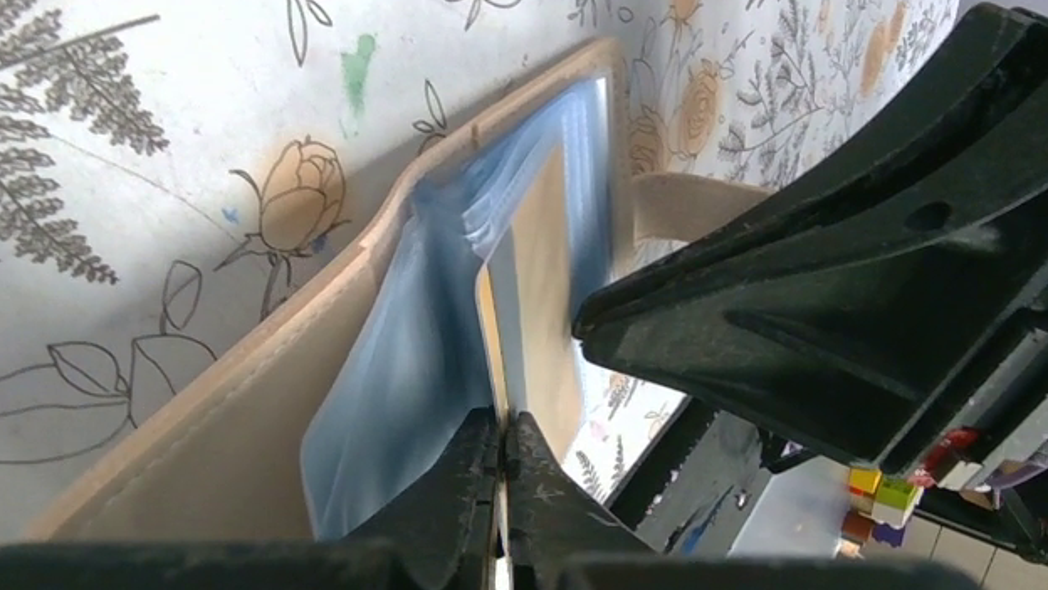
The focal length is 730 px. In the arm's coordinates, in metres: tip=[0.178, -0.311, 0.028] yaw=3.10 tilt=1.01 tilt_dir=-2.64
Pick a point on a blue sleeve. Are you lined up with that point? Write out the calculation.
Blue sleeve: at (383, 379)
Going straight down, the gripper lands at: (434, 400)
Gap right in the image ≈ -0.024 m
Gap up in the image ≈ 0.018 m
Image right, in the arm's axes = (cos(yaw), sin(yaw)) = (cos(3.10), sin(3.10)) = (-0.999, 0.042)
Image up, in the arm's axes = (-sin(yaw), cos(yaw)) = (-0.042, -0.999)
Move = gap right · image right + gap up · image up = -0.024 · (-0.999, 0.042) + 0.018 · (-0.042, -0.999) = (0.023, -0.019) m
Target = tip + move = (0.178, -0.311) + (0.023, -0.019) = (0.201, -0.330) m
Distance to move = √(0.023² + (-0.019)²) = 0.030 m
Lined up (within 0.02 m)? 0.030 ≥ 0.02, so no
